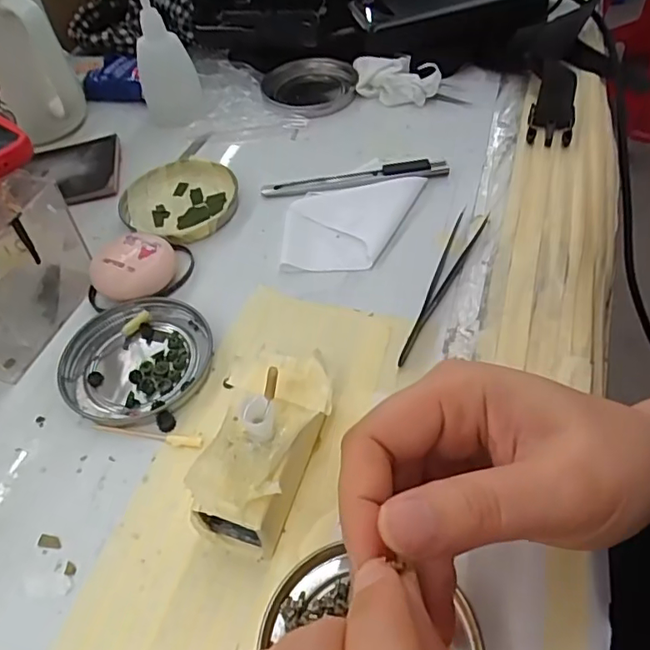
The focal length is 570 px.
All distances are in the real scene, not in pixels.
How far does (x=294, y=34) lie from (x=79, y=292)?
0.29m

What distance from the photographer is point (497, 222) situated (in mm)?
351

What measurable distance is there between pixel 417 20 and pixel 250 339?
30.4 cm

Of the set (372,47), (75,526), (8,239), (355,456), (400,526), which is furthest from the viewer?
(372,47)

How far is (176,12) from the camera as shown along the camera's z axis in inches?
19.14

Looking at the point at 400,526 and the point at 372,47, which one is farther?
the point at 372,47

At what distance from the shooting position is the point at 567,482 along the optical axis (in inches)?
6.33

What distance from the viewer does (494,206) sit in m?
0.36

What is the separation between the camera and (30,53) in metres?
0.39

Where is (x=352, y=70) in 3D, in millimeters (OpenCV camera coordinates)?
(23, -214, 480)

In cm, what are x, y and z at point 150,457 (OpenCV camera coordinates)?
(-8.3, 6.3, 27.1)

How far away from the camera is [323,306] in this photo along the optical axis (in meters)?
0.32

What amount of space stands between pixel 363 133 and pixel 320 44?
9.7cm

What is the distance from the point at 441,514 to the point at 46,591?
180 millimetres

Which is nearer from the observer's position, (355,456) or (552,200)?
(355,456)

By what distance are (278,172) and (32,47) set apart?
0.19m

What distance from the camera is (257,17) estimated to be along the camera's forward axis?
48.8 cm

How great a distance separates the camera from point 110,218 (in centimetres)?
38.8

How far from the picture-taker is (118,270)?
0.32 m

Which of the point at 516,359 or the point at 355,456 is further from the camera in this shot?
the point at 516,359

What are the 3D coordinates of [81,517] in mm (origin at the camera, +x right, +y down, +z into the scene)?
(-110, 87, 257)

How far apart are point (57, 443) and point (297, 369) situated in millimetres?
128

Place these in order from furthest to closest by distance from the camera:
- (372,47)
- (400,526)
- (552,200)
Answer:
(372,47) > (552,200) > (400,526)
